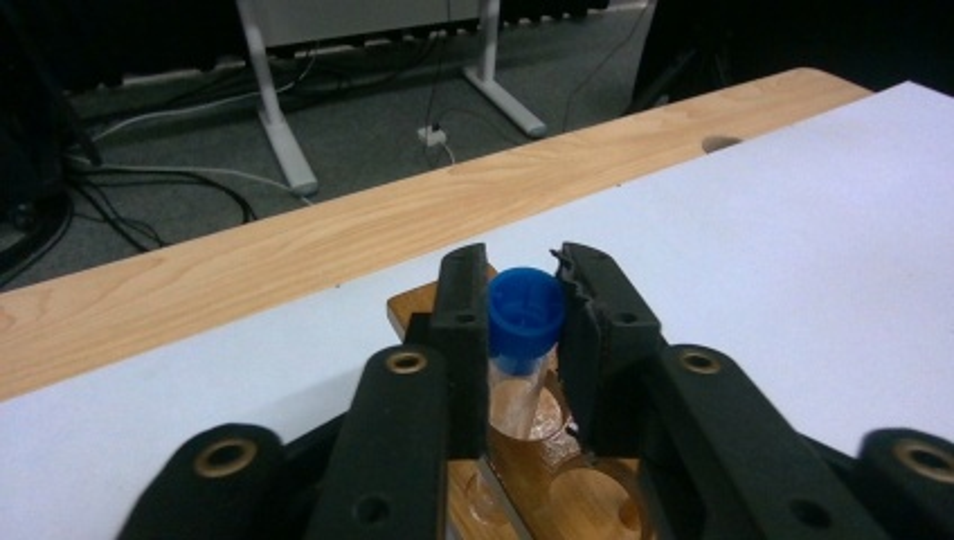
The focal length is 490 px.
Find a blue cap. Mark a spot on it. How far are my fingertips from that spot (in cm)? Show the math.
Where the fingertips would meet: pixel (521, 299), depth ≈ 11.2 cm
Blue cap: pixel (525, 295), depth ≈ 9.1 cm
Ahead = object depth - fingertip depth = 9.1 - 11.2 = -2.1 cm
Right of the fingertips ≈ -0.1 cm
Down from the fingertips ≈ -0.2 cm
Total distance = √(ahead² + right² + down²) = √((-2.1)² + (-0.1)² + (-0.2)²) = 2.1 cm
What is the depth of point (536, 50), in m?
2.030
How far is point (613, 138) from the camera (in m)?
0.418
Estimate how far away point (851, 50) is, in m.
1.005
